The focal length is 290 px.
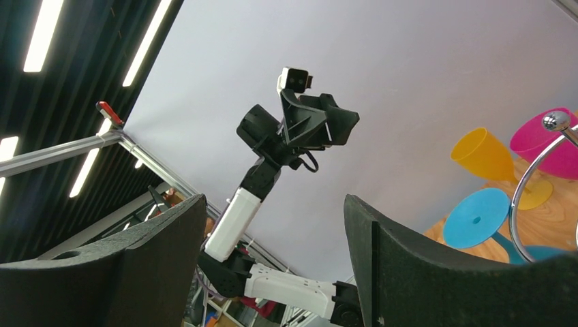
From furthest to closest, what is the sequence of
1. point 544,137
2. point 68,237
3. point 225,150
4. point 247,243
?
point 68,237 > point 247,243 > point 225,150 > point 544,137

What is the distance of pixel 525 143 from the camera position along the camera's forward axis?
1.526ft

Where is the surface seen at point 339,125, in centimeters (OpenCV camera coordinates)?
(8.3, -5.8, 45.9)

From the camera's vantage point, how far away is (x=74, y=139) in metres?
2.69

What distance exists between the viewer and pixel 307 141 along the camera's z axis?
1.491ft

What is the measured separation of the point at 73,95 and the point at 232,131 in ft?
7.02

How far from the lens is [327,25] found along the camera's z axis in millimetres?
755

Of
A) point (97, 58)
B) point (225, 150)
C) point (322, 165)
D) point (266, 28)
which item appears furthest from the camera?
point (97, 58)

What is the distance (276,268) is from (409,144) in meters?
0.59

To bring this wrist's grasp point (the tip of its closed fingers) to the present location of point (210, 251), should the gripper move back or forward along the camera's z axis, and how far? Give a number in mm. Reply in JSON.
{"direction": "forward", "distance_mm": 446}

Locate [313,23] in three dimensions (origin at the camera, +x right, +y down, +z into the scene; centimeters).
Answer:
(7.2, -36.1, 76.1)

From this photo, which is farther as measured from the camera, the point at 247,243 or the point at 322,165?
the point at 247,243

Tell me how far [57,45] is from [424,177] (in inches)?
93.36

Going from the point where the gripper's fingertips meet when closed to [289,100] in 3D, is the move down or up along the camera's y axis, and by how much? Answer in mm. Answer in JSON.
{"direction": "up", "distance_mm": 117}

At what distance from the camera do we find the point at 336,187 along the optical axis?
0.89m

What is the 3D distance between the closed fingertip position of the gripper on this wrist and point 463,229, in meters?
0.25

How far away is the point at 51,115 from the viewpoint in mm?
2276

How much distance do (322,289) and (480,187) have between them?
1.703ft

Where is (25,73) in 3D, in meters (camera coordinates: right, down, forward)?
(-1.668, -0.568, 1.858)

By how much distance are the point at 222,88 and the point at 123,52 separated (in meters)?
2.12

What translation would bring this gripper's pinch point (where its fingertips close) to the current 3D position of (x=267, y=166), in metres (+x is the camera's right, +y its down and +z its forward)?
(-0.029, -0.011, 0.407)

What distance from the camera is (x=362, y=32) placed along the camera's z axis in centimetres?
74.0

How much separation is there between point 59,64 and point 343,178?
225.1cm

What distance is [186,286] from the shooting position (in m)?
0.12

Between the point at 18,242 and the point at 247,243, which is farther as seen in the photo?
the point at 18,242

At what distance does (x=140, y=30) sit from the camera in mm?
2482
